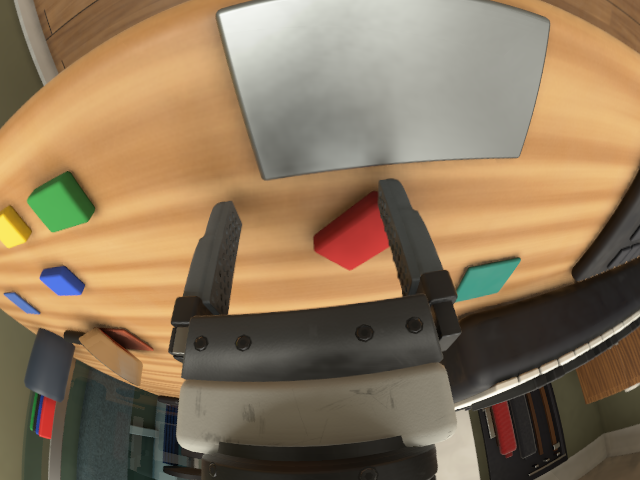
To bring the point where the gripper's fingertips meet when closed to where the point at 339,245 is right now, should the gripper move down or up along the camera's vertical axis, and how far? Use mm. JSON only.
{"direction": "down", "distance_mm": 21}

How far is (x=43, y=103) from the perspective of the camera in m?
0.076

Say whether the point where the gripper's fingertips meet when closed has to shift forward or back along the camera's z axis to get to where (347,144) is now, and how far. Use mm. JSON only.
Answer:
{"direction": "back", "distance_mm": 17}

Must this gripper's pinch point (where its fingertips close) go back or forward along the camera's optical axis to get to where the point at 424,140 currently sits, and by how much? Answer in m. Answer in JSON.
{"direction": "back", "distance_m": 0.018}

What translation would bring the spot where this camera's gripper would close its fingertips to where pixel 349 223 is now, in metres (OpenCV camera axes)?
(0.022, 0.009, 0.015)

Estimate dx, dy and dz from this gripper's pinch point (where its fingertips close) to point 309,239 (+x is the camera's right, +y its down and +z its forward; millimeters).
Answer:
(0, 18, 41)

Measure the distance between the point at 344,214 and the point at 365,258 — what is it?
3.3 cm

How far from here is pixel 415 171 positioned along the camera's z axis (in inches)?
5.30

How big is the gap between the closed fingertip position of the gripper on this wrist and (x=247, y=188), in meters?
0.033

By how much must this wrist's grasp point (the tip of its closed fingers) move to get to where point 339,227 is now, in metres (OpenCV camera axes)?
(0.017, 0.011, 0.020)

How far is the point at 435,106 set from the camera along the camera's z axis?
0.098 metres

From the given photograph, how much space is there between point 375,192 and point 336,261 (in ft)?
0.163

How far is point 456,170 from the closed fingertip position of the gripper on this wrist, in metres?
0.085

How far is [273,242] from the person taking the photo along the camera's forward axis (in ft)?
0.557

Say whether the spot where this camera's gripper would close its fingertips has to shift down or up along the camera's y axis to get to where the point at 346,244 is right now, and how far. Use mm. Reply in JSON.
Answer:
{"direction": "down", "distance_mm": 21}

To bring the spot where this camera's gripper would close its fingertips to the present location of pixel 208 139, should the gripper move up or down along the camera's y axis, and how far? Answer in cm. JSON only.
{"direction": "up", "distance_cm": 2.8}

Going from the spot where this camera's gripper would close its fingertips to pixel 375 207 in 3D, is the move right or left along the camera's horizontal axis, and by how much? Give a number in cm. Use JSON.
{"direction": "right", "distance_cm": 3.5}

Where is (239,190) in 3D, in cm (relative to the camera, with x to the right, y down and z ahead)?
(-4.2, -2.6, 13.7)

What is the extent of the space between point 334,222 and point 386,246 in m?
0.034

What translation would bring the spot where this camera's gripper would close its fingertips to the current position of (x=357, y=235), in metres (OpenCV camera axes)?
(0.027, 0.016, 0.020)
